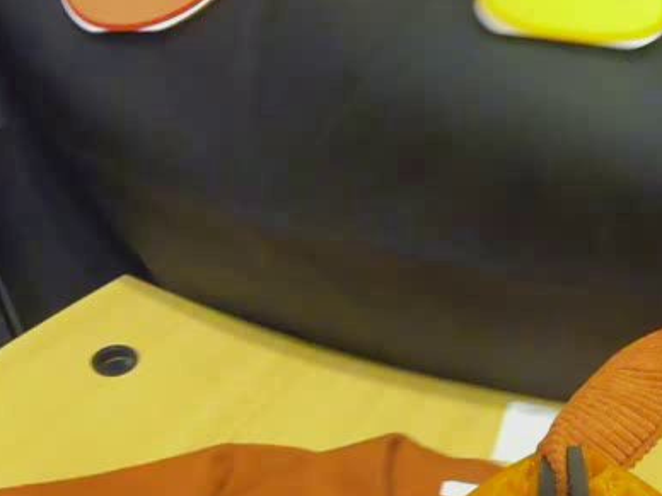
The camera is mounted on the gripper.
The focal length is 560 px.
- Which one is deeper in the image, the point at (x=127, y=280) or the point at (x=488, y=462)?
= point at (x=127, y=280)
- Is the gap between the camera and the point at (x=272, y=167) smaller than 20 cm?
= No
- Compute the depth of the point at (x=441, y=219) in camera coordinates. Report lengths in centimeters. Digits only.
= 36.4
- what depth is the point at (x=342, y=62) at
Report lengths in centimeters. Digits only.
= 34.4
